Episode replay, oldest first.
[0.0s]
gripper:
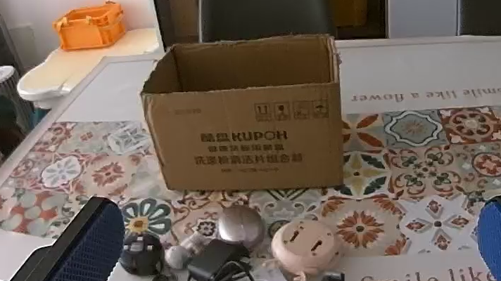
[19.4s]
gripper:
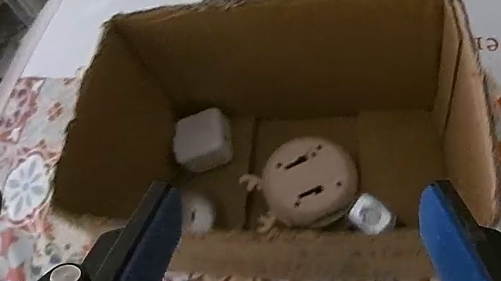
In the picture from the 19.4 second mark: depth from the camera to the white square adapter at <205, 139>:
346mm.
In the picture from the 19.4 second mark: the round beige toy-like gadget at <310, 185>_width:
76mm.
